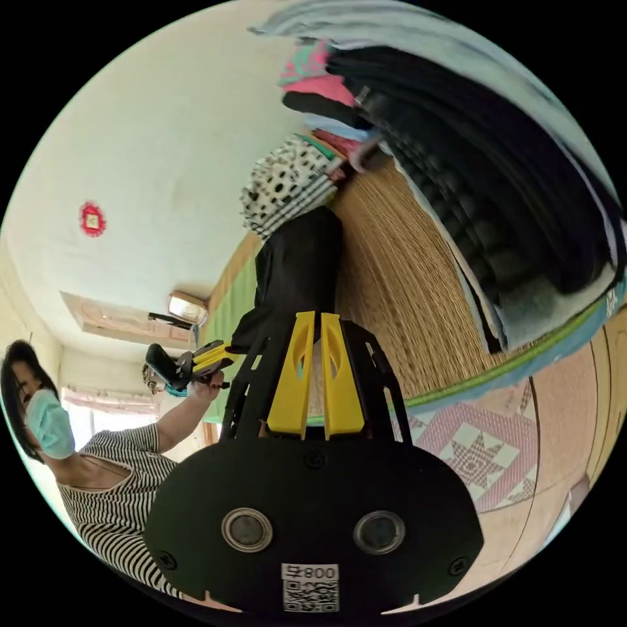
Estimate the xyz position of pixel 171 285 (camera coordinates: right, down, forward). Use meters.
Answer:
(-1.081, -0.249, 1.149)

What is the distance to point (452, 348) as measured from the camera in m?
0.20

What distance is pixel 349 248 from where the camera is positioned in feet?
1.25

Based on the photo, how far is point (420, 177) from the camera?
0.482 feet

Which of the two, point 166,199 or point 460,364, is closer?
point 460,364

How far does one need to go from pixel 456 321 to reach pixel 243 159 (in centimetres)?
93.5

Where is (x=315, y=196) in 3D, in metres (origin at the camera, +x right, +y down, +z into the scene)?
(0.008, -0.313, 0.415)

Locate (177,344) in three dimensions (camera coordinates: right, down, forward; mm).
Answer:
(-1898, 368, 2165)

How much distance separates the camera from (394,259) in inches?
11.59

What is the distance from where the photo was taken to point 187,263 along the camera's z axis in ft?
3.35

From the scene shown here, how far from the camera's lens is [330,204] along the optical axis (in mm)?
459

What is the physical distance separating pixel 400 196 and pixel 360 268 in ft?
0.58

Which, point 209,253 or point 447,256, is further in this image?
point 209,253

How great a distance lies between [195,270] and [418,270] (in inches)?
51.82

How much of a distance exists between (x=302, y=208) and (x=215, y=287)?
107.9cm

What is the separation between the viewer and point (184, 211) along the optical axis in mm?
714

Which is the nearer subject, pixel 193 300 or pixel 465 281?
pixel 465 281

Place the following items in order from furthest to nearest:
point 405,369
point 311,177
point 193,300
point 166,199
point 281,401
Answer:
point 193,300 → point 166,199 → point 311,177 → point 405,369 → point 281,401

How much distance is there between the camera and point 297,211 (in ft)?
1.44

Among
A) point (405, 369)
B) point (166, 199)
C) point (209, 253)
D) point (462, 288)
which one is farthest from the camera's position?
point (209, 253)

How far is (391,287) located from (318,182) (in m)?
0.33

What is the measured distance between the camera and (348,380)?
0.249 ft

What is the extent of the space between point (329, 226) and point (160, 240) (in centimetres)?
106.3
